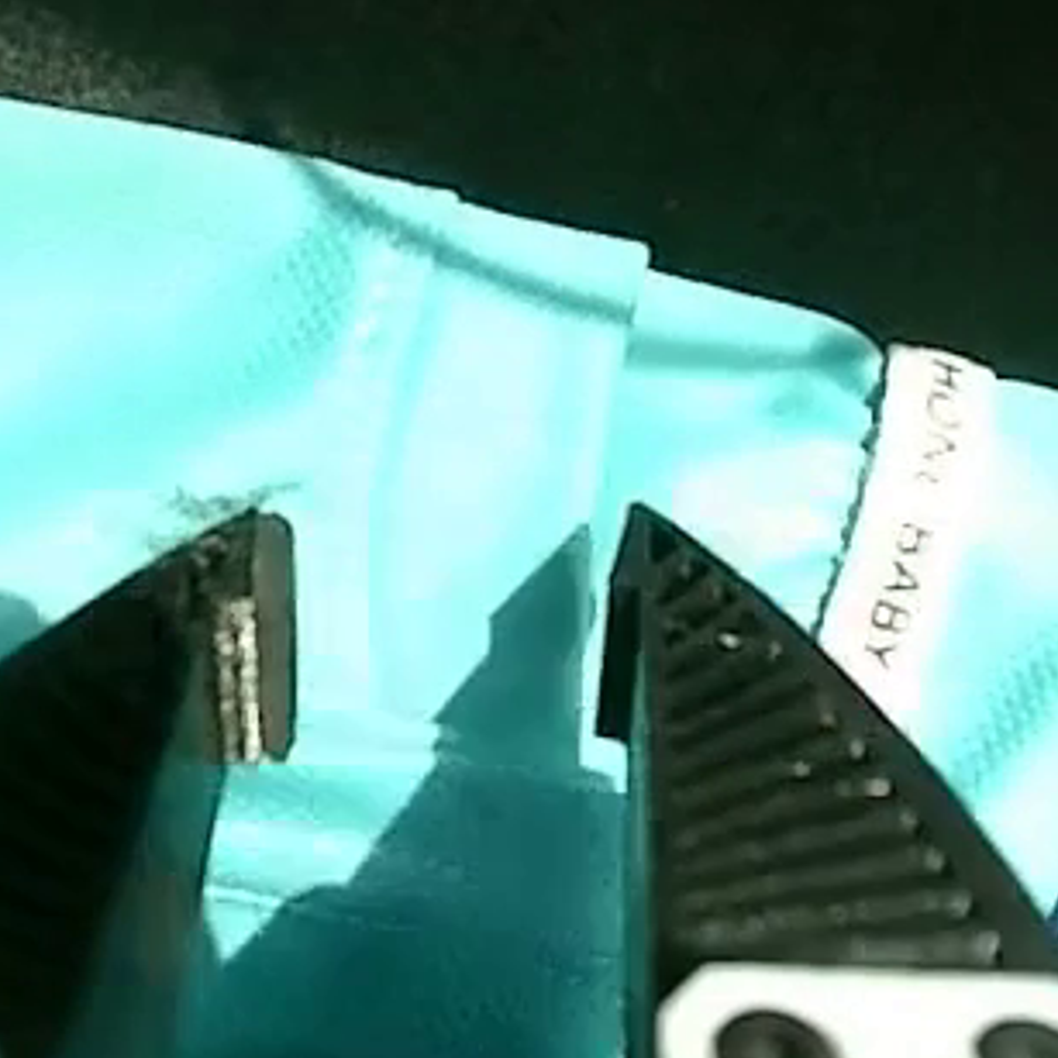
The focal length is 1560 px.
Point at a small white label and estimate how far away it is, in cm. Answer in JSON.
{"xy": [894, 597], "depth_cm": 15.8}
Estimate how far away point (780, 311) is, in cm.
15.8
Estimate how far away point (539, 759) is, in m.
0.145
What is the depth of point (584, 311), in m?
0.153
